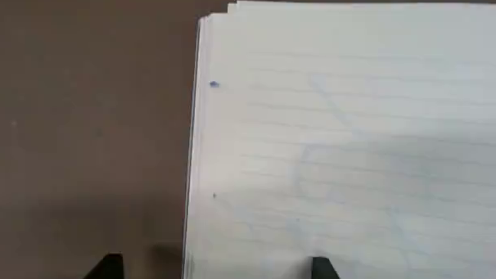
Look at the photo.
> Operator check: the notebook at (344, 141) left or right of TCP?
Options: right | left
right
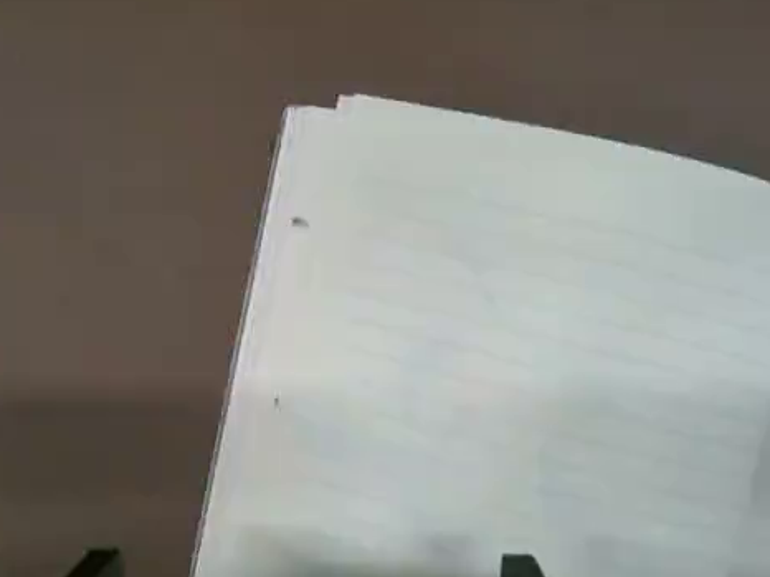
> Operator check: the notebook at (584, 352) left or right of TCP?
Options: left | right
right
